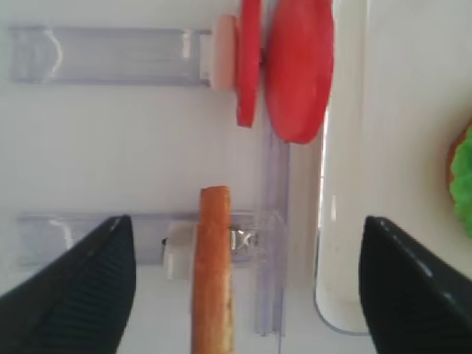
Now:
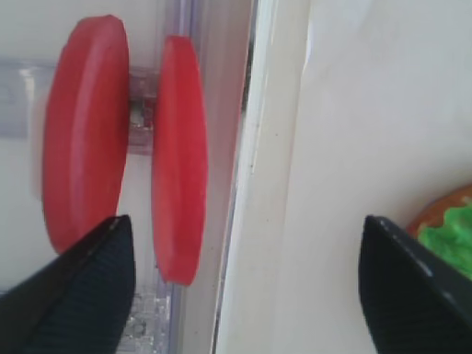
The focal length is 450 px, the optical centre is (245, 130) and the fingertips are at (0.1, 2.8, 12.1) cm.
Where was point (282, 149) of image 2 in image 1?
[354, 82]
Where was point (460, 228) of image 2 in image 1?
out of view
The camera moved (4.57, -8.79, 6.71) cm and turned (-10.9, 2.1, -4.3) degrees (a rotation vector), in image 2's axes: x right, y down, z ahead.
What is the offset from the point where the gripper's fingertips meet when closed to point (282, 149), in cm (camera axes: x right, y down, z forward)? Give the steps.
In image 1: (354, 82)
Lens distortion: small
Without the rotation = (354, 82) rotated by (10.9, -2.1, 4.3) degrees = (347, 2)
Parallax in y = 2 - 149 = -147 px
Pixels from centre = 2 - 130 = -128 px
Depth = (focal length * move down - pixels from centre * move ahead) / parallax = (450 * (-8.79) - (-128) * 6.71) / (-147) = (-3955.5 - (-858.88)) / (-147) = -3096.62 / (-147) = 21.1 cm
Right of the camera = (x - centre x) * depth / focal length = (282 - 245) * 21.1 / 450 = 1.7 cm
Down from the camera = (y - centre y) * depth / focal length = (149 - 130) * 21.1 / 450 = 0.9 cm
Offset = (right, down, depth) - fingertips = (1.7, 0.9, 21.1) - (0.1, 2.8, 12.1) = (1.6, -1.9, 9.0) cm
Is that point where the fingertips would close? no
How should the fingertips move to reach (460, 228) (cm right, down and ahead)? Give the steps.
In image 1: out of view, so can't triangulate
Depth by eye: about 19.9 cm
Right of the camera = (x - centre x) * depth / focal length = (460 - 245) * 19.9 / 450 = 9.5 cm
Down from the camera = (y - centre y) * depth / focal length = (228 - 130) * 19.9 / 450 = 4.3 cm
Offset = (right, down, depth) - fingertips = (9.5, 4.3, 19.9) - (0.1, 2.8, 12.1) = (9.4, 1.5, 7.8) cm
Is that point where the fingertips would close? no
